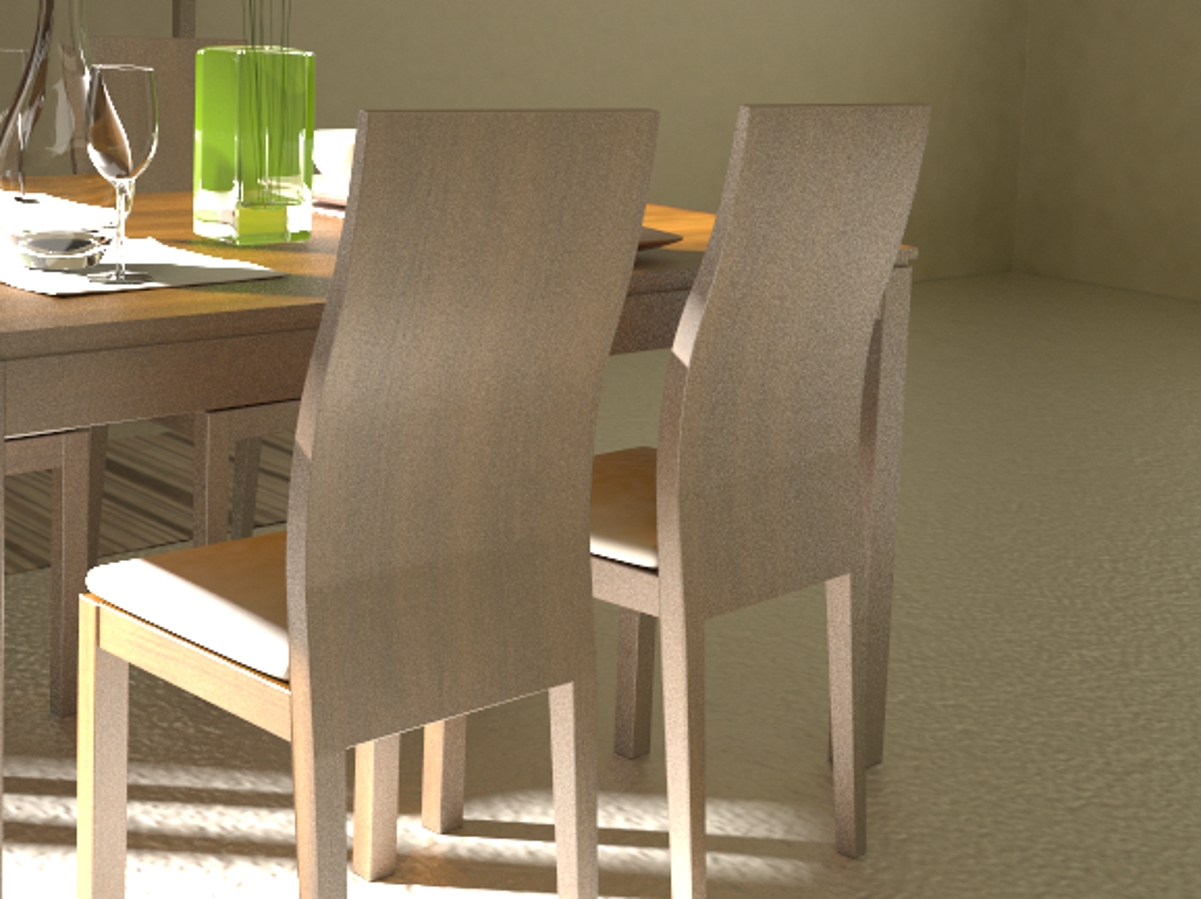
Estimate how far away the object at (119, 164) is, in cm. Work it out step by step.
Edges: (122, 65), (122, 280)
Actual size ≈ 23.5 cm
Apparent size = 280 - 65 = 215 px
Focal length ≈ 1840 px
Distance from the camera = focal length * actual size / apparent size = 1840 * 23.5 / 215 = 201.1 cm
